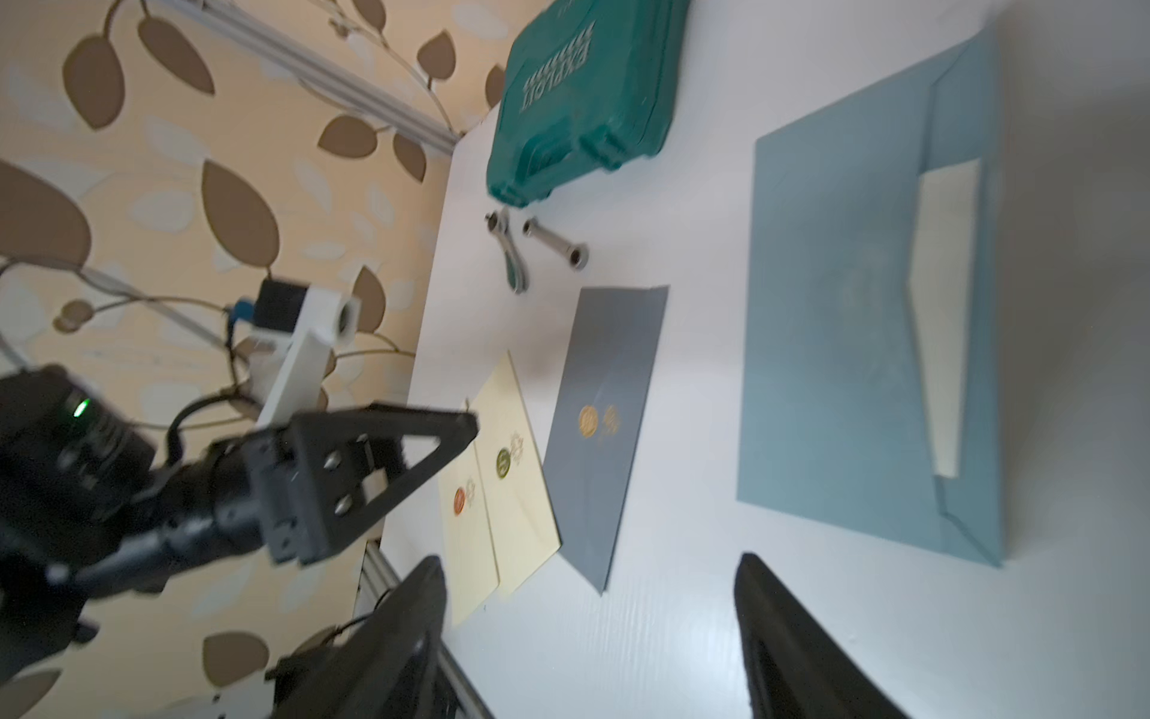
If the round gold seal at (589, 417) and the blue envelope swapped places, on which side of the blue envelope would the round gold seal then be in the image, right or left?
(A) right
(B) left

(A)

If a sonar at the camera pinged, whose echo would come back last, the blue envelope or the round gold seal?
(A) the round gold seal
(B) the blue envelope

(A)

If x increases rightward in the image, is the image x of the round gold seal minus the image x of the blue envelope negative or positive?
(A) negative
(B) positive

(A)

